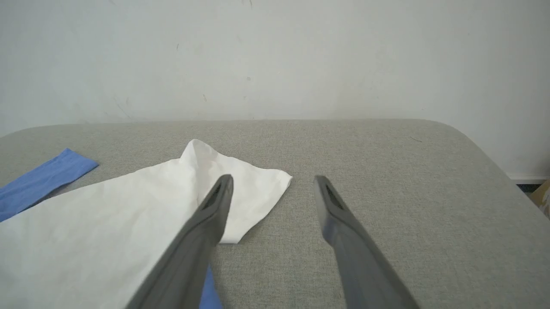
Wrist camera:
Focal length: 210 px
What's the distance from my viewpoint to the point at (82, 122) (centimeters)?
Answer: 65.8 centimetres
What's the distance from my viewpoint to the point at (324, 131) (centimeters)?
Answer: 39.4 centimetres
What's the distance from my viewpoint to the point at (469, 196) (centimeters)?
Answer: 26.4 centimetres
